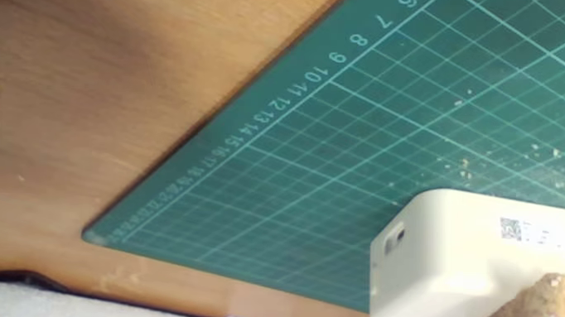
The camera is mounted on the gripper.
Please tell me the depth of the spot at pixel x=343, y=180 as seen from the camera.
34.9 centimeters
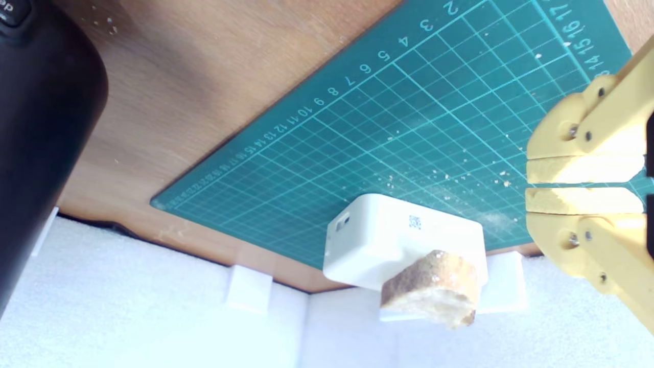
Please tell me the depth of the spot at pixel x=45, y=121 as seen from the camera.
17.2 centimeters
